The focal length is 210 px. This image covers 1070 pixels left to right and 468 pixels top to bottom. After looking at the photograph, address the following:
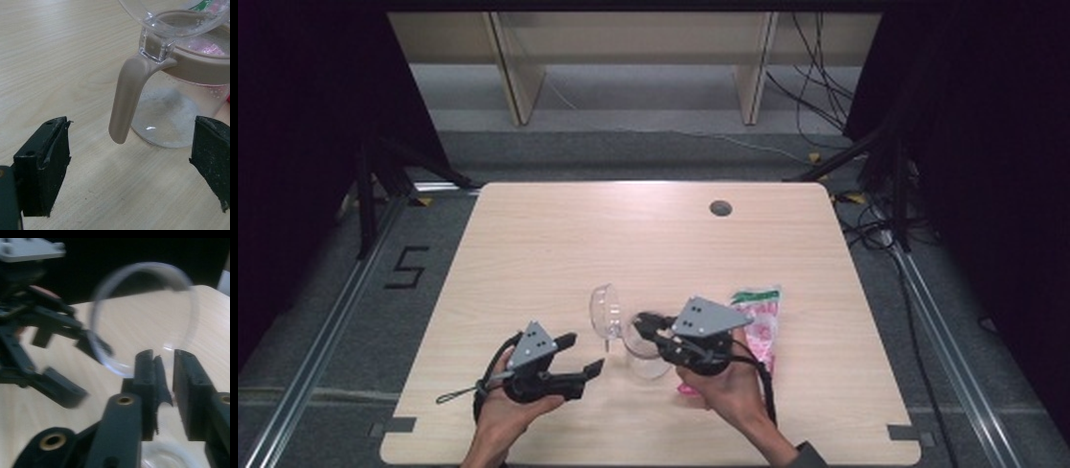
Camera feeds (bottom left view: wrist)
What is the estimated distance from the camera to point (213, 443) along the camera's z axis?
0.065 meters

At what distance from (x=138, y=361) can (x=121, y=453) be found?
0.156ft

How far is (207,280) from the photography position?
3.842 ft

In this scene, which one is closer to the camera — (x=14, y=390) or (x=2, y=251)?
(x=2, y=251)

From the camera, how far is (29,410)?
0.263 meters

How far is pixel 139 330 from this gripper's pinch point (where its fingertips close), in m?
0.277

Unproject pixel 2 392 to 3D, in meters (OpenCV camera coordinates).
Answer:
(-0.141, 0.051, 0.287)

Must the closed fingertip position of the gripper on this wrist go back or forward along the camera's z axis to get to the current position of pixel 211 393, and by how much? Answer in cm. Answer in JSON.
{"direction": "back", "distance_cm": 4.1}

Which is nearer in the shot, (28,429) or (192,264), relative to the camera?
(28,429)

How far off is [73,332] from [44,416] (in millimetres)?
109

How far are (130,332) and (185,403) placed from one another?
12.17 inches

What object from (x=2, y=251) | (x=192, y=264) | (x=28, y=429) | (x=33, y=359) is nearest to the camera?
(x=2, y=251)

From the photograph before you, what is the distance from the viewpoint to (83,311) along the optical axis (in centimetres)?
45.5

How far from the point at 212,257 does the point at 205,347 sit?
0.975 metres

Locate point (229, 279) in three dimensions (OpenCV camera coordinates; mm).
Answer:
(983, -633, 1666)

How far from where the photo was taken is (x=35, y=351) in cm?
35.1

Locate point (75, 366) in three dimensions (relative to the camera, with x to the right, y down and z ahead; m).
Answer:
(-0.057, 0.021, 0.321)

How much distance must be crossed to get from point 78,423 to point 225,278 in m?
1.916

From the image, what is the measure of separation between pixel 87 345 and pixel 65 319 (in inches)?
1.38

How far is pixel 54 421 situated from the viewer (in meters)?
0.251

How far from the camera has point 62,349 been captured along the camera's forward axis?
0.354 meters

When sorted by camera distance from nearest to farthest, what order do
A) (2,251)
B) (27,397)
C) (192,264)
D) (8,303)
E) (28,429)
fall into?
(2,251) → (8,303) → (28,429) → (27,397) → (192,264)

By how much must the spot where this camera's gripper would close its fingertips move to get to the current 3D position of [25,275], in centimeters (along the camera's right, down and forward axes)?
(-9.3, -6.7, 6.2)

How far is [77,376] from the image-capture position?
305 millimetres

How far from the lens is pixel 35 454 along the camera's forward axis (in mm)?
54

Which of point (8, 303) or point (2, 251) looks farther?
point (8, 303)

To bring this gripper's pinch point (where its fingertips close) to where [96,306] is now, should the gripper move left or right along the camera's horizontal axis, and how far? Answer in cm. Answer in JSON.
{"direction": "left", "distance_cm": 3.5}
